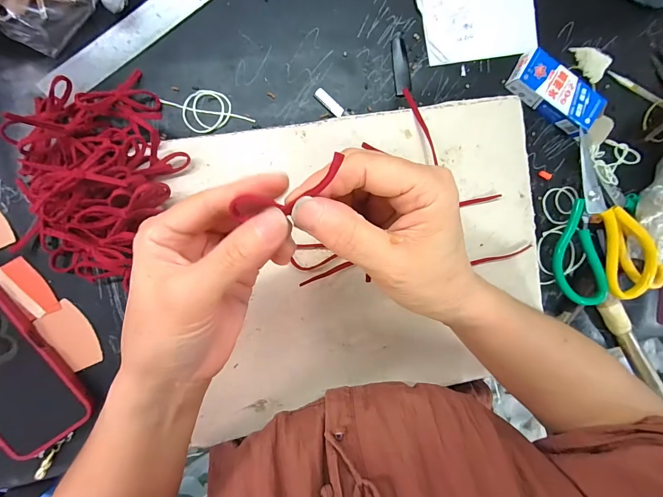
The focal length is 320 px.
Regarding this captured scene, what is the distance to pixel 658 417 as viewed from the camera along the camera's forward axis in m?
0.230

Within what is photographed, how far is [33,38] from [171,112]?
125 mm

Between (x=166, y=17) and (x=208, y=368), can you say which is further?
(x=166, y=17)

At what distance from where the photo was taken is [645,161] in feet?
1.311

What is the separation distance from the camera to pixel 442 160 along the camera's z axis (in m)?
0.336

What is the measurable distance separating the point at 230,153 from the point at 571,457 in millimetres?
355

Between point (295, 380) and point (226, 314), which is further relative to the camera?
point (295, 380)

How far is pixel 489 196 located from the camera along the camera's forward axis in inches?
13.55

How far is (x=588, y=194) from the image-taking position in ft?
1.188

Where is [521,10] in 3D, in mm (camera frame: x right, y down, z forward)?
(211, -264, 359)

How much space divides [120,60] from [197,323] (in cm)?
29.8

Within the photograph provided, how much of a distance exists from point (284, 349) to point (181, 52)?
1.023 ft

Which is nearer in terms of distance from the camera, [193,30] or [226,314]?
[226,314]

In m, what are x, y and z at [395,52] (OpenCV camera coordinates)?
(0.069, -0.210, 0.346)

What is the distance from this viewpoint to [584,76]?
0.377 metres

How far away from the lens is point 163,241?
16.1 centimetres

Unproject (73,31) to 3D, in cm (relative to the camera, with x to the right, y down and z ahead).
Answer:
(-23.7, -19.9, 29.7)

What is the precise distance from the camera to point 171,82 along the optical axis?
1.033ft

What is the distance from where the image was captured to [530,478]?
207 millimetres

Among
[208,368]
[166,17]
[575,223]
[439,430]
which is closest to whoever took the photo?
[208,368]

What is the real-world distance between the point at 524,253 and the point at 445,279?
24.6cm

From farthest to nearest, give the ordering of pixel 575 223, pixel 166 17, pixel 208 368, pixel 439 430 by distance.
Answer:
pixel 575 223 → pixel 166 17 → pixel 439 430 → pixel 208 368

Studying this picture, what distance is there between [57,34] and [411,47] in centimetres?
34.1
